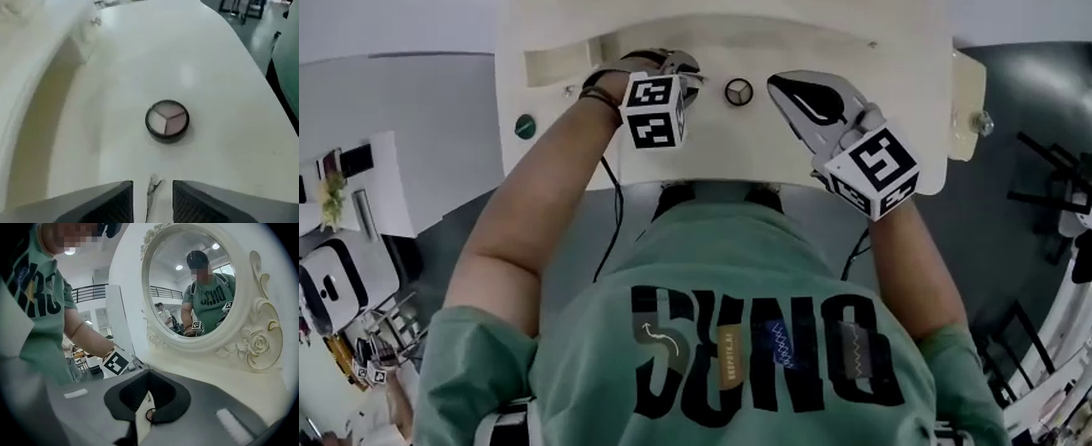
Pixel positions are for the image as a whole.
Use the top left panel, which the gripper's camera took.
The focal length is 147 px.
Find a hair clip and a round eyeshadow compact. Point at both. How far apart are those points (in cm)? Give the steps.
Hair clip: pixel (148, 203), depth ≈ 13.0 cm
Round eyeshadow compact: pixel (167, 121), depth ≈ 15.9 cm
Difference in the image plane ≈ 8.2 cm
Depth difference = 15.9 − 13.0 = 2.9 cm
Straight-line distance = √(difference in the image plane² + depth difference²) = √(8.2² + 2.9²) = 8.7 cm
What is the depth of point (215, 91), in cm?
19.2
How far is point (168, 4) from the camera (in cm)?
36.9
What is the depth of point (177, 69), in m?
0.221
